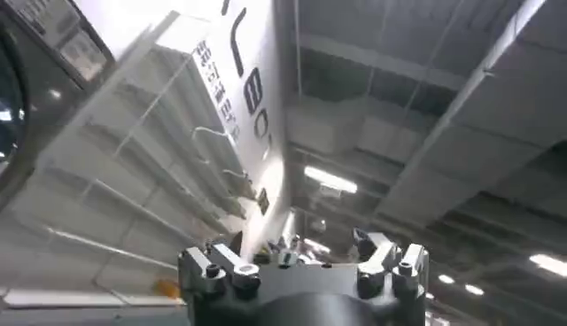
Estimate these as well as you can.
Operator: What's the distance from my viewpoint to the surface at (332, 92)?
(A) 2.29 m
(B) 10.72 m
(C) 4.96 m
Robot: C
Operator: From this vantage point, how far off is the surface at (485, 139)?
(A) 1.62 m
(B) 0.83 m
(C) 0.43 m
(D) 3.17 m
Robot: D
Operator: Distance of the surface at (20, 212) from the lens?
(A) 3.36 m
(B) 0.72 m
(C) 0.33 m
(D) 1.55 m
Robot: D
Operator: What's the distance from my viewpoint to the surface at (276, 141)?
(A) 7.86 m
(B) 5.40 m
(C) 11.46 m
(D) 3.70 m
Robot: B
